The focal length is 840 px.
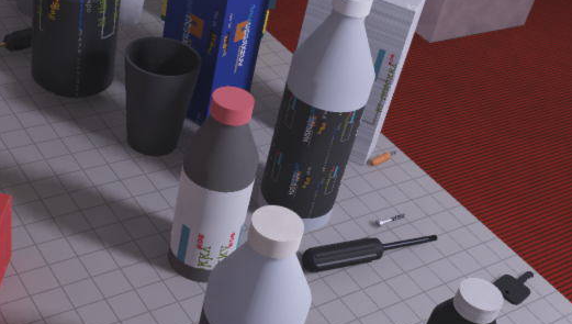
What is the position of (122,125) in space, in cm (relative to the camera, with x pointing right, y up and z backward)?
(-15.8, 3.5, -81.1)

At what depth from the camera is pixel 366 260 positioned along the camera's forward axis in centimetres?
71.7

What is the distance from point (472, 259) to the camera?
2.495ft

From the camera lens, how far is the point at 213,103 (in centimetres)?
59.0

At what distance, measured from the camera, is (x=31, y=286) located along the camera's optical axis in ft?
2.052

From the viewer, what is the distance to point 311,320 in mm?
659

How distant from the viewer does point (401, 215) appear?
30.74 inches

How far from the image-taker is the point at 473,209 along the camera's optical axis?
6.690 feet

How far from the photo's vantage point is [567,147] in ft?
7.742

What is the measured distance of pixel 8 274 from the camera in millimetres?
630

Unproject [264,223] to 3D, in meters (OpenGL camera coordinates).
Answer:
(-0.012, -0.034, -0.466)
